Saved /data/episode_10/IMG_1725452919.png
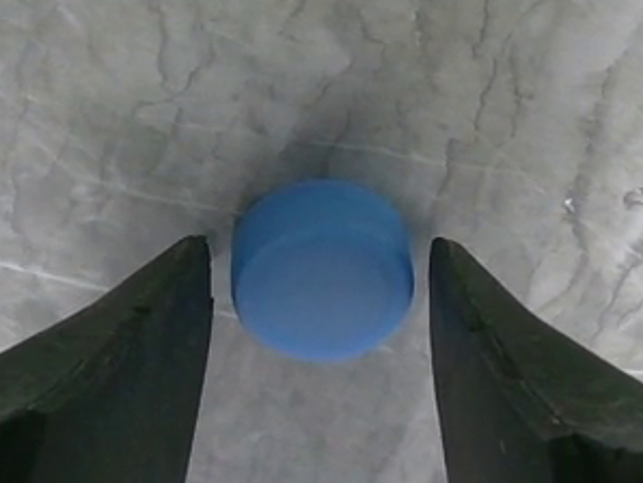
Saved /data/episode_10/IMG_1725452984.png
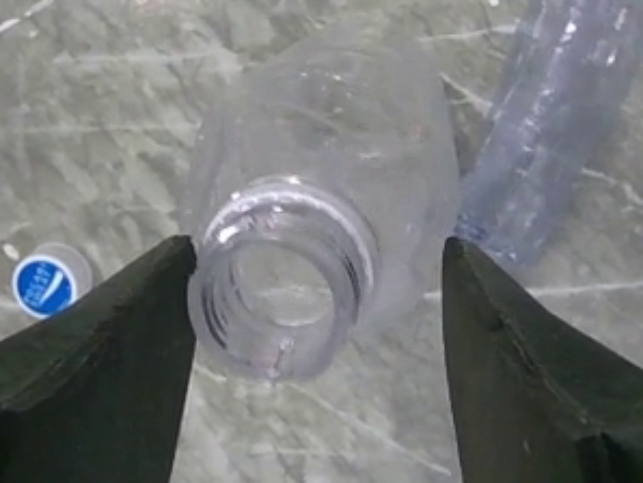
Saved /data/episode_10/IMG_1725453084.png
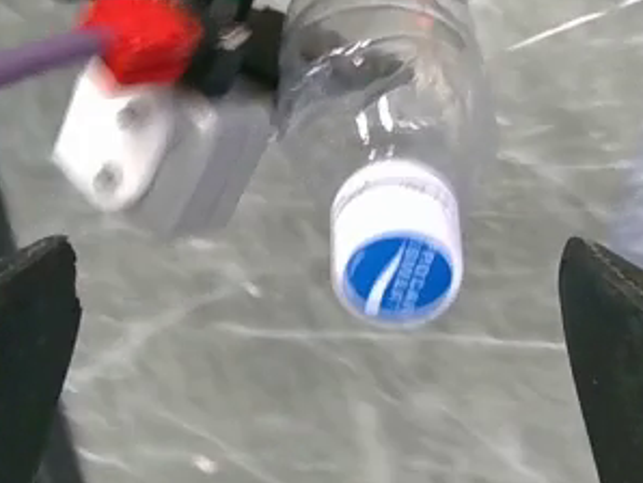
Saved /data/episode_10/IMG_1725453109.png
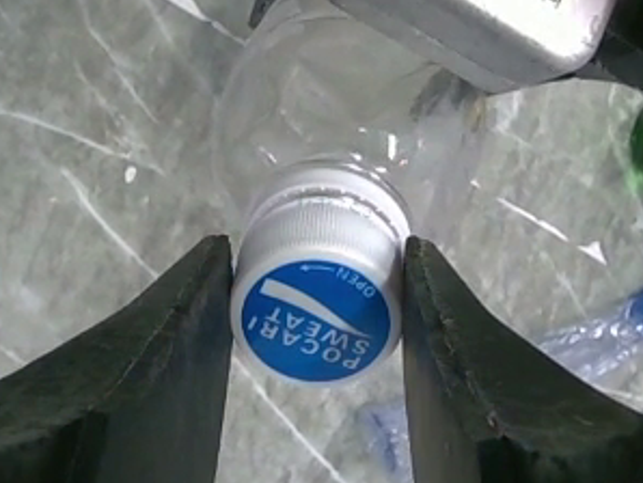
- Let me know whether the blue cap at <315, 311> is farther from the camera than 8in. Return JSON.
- {"answer": false}
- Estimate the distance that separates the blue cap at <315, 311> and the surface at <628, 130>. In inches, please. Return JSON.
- {"answer_in": 17.1}
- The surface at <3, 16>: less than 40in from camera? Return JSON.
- {"answer": true}
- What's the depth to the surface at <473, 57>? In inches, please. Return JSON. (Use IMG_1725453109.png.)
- {"answer_in": 5.2}
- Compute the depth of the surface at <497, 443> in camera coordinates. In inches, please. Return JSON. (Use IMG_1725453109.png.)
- {"answer_in": 2.5}
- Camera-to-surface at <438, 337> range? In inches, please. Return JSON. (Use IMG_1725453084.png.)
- {"answer_in": 20.0}
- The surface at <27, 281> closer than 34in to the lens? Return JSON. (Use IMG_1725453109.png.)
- {"answer": true}
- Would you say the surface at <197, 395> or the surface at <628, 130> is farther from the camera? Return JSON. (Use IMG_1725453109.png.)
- {"answer": "surface at <628, 130>"}
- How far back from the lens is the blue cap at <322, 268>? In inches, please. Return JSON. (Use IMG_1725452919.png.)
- {"answer_in": 5.5}
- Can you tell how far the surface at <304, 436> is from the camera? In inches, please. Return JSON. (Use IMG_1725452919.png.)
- {"answer_in": 7.3}
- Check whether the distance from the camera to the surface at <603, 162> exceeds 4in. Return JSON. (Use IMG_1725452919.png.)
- {"answer": true}
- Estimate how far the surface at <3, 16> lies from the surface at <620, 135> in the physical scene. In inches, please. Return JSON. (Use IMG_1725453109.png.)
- {"answer_in": 14.2}
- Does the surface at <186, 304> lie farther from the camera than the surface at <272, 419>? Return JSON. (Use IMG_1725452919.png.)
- {"answer": false}
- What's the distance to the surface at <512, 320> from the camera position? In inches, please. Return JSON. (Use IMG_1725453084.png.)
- {"answer_in": 19.8}
